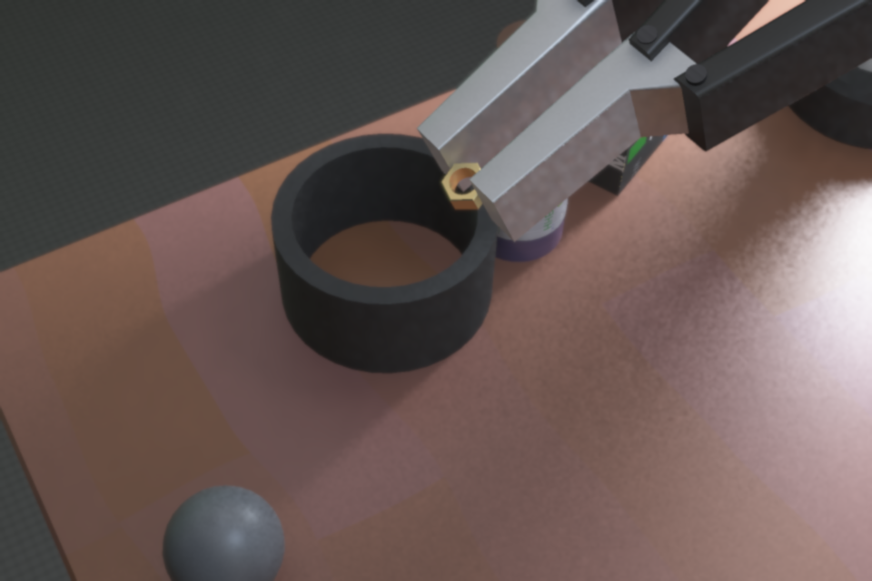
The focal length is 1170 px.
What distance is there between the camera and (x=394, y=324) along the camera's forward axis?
0.462 meters

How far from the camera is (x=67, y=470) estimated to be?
0.458 metres

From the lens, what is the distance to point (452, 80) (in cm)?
165.1

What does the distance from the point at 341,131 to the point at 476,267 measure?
1.151m

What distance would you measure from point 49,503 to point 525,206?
0.879 feet

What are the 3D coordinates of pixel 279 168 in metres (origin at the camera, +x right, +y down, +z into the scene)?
(-0.075, -0.058, 0.559)

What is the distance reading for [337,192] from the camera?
0.514m

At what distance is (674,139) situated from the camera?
0.576 metres

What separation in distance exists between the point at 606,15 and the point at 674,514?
23.9 centimetres

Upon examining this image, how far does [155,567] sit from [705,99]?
0.283 m

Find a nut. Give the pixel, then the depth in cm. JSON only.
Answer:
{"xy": [454, 179], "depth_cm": 27.5}

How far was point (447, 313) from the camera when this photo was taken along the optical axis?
1.536ft

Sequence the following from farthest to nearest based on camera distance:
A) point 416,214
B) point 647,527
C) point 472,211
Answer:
point 416,214, point 472,211, point 647,527

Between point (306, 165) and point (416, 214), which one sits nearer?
point (306, 165)

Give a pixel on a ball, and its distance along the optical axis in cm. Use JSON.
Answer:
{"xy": [223, 537], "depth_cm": 39.7}

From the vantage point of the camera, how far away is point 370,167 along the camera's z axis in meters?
0.511

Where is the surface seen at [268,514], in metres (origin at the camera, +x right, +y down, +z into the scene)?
(-0.059, 0.079, 0.411)

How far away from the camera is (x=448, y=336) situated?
48.2 centimetres
